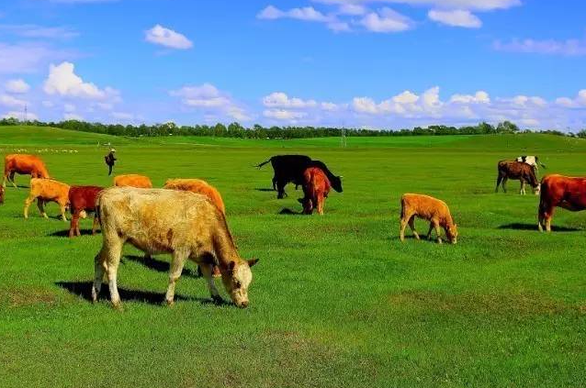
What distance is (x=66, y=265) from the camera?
54.1 feet

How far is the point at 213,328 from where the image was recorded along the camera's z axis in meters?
11.7

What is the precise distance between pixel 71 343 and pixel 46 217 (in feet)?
52.6

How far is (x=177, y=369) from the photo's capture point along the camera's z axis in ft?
32.1

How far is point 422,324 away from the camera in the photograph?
12.4 metres

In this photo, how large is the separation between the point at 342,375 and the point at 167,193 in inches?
222

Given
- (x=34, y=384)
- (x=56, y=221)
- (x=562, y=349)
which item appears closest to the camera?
(x=34, y=384)

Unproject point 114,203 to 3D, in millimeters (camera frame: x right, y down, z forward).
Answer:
(-3429, 165, 13271)

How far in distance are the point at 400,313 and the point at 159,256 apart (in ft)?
26.4

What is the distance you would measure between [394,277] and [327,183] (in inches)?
468

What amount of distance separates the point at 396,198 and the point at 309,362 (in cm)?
2398

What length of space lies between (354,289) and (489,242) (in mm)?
7005

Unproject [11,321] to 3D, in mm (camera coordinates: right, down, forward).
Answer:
(-4884, 2204, 12216)

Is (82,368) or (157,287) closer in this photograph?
(82,368)

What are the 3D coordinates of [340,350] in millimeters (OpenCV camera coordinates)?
(744, 2428, 10682)

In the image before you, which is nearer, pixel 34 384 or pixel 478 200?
pixel 34 384

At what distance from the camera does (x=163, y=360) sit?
1012cm

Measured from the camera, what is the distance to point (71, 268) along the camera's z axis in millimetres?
16168

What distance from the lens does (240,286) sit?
13.0 metres

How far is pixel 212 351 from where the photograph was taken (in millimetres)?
10535

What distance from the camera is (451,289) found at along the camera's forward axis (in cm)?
1469

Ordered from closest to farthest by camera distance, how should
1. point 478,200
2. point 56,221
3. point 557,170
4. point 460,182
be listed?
point 56,221 → point 478,200 → point 460,182 → point 557,170

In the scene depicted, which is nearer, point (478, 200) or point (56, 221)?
point (56, 221)
